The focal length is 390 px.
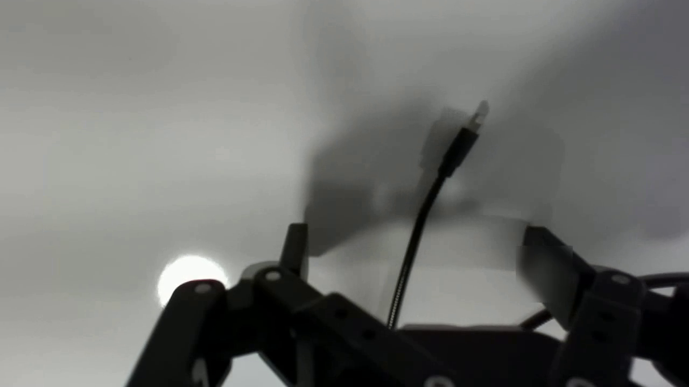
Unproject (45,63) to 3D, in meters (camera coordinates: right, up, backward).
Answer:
(-0.121, 0.053, -0.159)

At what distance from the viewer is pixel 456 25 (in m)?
0.148

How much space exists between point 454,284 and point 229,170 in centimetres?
10.7

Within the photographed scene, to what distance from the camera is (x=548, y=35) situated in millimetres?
147

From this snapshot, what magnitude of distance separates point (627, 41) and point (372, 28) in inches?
3.71

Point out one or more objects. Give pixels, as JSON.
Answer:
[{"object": "cable", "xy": [414, 239]}]

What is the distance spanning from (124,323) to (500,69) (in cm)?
19.5

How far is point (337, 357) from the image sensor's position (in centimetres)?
8.5

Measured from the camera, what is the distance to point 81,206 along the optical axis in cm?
17.1

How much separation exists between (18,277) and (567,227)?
0.241 meters

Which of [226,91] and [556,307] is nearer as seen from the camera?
[556,307]

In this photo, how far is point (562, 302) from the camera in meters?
0.132

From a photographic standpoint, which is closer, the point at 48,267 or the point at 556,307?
the point at 556,307

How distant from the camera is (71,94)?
0.161 m

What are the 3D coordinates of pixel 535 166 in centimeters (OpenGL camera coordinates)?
(7.6, 1.2, -15.7)

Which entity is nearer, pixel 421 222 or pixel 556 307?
pixel 556 307

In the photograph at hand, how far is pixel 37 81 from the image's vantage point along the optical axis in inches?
6.34

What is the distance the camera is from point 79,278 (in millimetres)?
178
